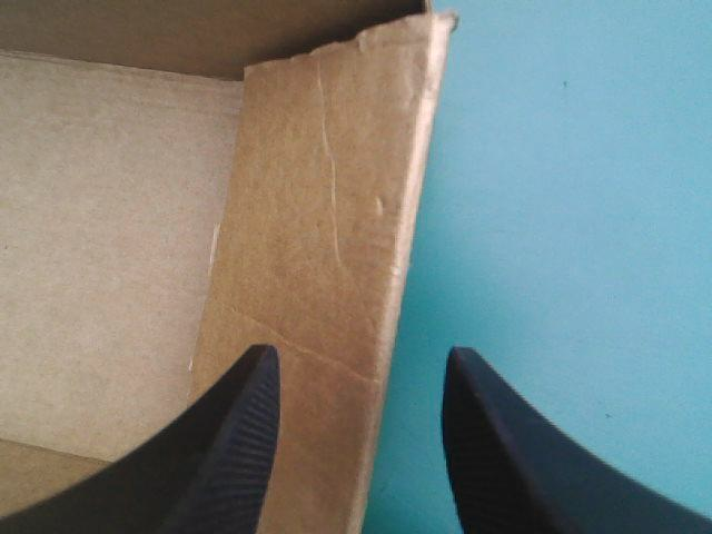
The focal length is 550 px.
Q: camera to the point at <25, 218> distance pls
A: Approximately 249 mm
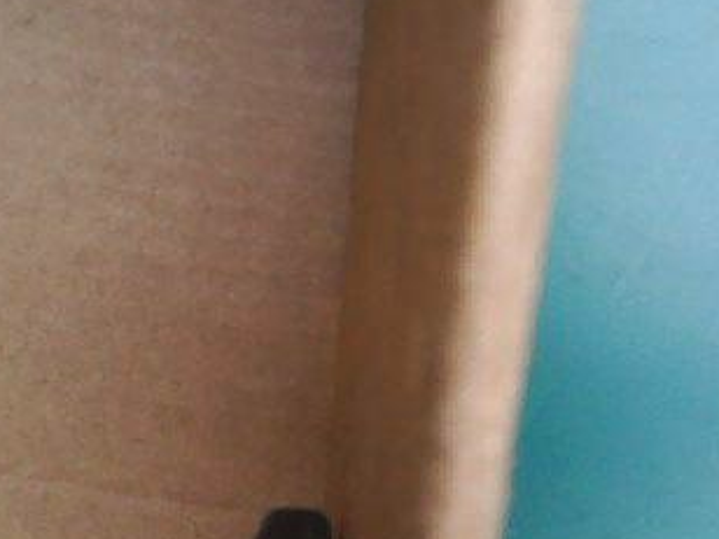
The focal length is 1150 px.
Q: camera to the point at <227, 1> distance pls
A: Approximately 154 mm
